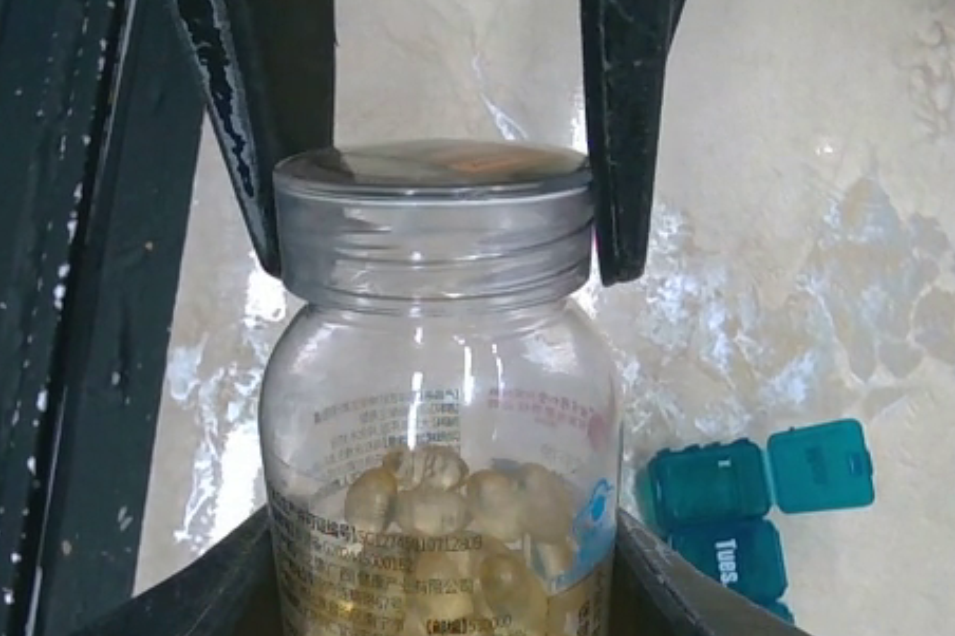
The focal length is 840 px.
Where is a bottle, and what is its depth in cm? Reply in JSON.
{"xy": [438, 404], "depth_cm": 9.9}
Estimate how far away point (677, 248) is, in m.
0.326
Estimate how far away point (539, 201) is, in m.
0.092
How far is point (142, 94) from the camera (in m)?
0.326
